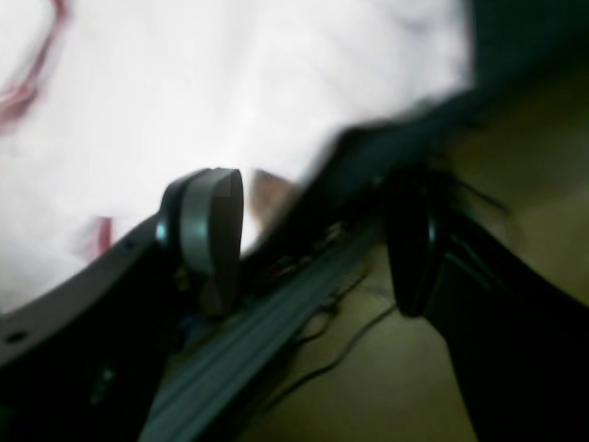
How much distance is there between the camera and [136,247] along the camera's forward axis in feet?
0.251

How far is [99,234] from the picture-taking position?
0.893 ft

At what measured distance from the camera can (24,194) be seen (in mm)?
341

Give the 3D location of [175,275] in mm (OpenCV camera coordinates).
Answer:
(-29, 13, 83)

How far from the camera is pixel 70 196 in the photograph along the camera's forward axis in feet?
0.918

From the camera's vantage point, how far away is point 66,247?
32.6cm

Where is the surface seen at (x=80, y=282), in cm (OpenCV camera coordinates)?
(-4.1, 1.2, 6.6)

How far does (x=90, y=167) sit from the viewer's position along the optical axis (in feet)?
0.791

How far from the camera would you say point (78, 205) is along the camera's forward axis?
10.91 inches

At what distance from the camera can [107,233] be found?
263 millimetres
